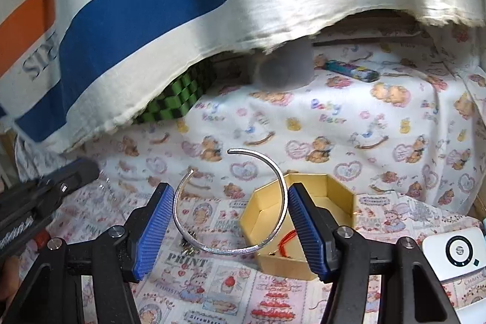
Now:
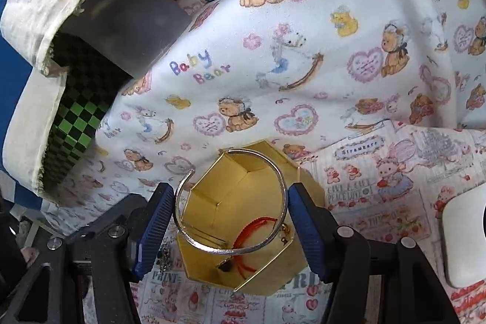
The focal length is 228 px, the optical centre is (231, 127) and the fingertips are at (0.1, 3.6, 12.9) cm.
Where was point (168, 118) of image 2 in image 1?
[273, 131]
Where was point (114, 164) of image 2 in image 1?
[179, 143]
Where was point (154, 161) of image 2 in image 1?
[225, 157]
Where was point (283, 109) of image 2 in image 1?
[347, 159]
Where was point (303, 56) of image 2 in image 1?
[380, 134]
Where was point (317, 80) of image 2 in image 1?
[376, 149]
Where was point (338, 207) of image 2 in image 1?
[362, 229]
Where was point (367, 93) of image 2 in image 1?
[394, 168]
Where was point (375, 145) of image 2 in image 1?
[384, 202]
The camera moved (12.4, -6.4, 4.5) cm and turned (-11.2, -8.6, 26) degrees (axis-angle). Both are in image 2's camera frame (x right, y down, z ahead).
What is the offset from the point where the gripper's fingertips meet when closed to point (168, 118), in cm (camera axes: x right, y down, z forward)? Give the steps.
Same point in image 1: (273, 131)
Lens distortion: small
Without the rotation = (273, 131) rotated by (11.2, 8.6, -26) degrees = (297, 58)
Disparity in x = 297 − 168 = 129 px
Pixels from centre = 297 − 231 = 66 px
Depth = (focal length × move right − pixels from centre × move ahead) / disparity = (228 × 12.4 − 66 × 4.5) / 129 = (2827.2 − 297) / 129 = 2530.2 / 129 = 19.6 cm
Right of the camera = (x − centre x) × depth / focal length = (168 − 231) × 19.6 / 228 = -5.4 cm
Down from the camera = (y − centre y) × depth / focal length = (118 − 127) × 19.6 / 228 = -0.8 cm
From the fingertips = (right, down, depth) − fingertips = (-5.4, -0.8, 19.6) − (0.1, 3.6, 12.9) = (-5.5, -4.4, 6.7) cm
If I closed now, would that point be between the fingertips? no
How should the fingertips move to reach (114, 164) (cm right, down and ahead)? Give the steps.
Same point in image 1: (179, 143)
Lens distortion: too large to triangulate
Depth ≈ 25.4 cm
Right of the camera ≈ -14.5 cm
Down from the camera ≈ 4.7 cm
From the fingertips = (right, down, depth) − fingertips = (-14.5, 4.7, 25.4) − (0.1, 3.6, 12.9) = (-14.6, 1.1, 12.5) cm
If I closed now, would that point be between the fingertips? no
